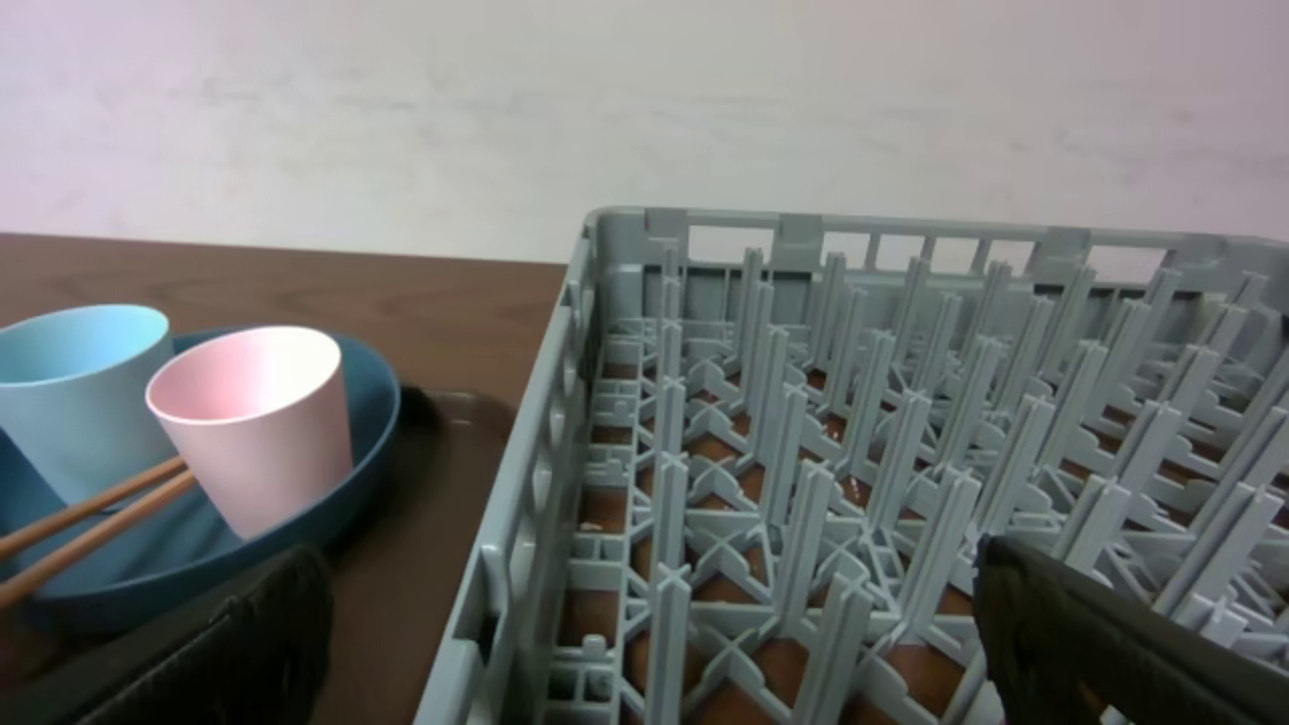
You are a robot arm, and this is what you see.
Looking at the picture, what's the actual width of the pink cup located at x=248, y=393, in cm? about 7.2 centimetres
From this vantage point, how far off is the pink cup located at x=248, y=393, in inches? about 12.2 inches
